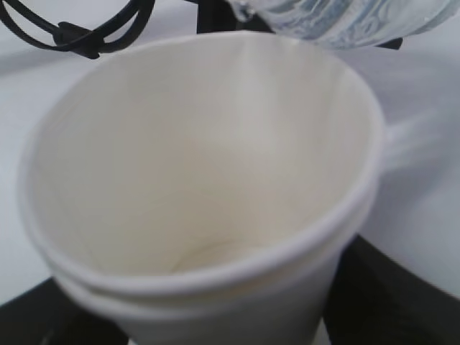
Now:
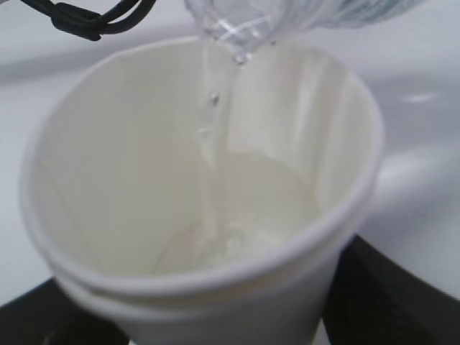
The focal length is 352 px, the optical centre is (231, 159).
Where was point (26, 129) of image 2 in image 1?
[27, 115]
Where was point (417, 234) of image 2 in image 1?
[436, 186]
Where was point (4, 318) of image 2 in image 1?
on the gripper
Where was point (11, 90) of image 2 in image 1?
[10, 80]
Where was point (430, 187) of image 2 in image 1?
[446, 140]
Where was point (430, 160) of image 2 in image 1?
[444, 115]
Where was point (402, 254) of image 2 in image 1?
[422, 206]
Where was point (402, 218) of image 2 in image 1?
[419, 171]
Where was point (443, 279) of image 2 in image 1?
out of view
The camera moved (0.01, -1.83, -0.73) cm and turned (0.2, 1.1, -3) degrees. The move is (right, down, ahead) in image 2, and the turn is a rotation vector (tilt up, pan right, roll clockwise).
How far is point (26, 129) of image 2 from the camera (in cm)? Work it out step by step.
Same point in image 1: (27, 115)
Lens distortion: small
With the camera's turn undone = (27, 115) rotated by (-0.2, -1.1, 3) degrees = (21, 105)
Disparity in y = 105 - 129 = -24 px
Pixels from centre = 105 - 159 = -54 px
Depth = (focal length · move down - pixels from centre · move ahead) / disparity = (352 · (-1.83) - (-54) · (-0.73)) / (-24) = (-644.16 - 39.42) / (-24) = -683.58 / (-24) = 28.5 cm
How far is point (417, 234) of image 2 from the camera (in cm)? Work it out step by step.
Same point in image 1: (436, 186)
Lens distortion: small
With the camera's turn undone = (436, 186) rotated by (-0.2, -1.1, 3) degrees = (425, 197)
Disparity in y = 197 - 234 = -37 px
Pixels from centre = 197 - 159 = 38 px
Depth = (focal length · move down - pixels from centre · move ahead) / disparity = (352 · (-1.83) - 38 · (-0.73)) / (-37) = (-644.16 - (-27.74)) / (-37) = -616.42 / (-37) = 16.7 cm
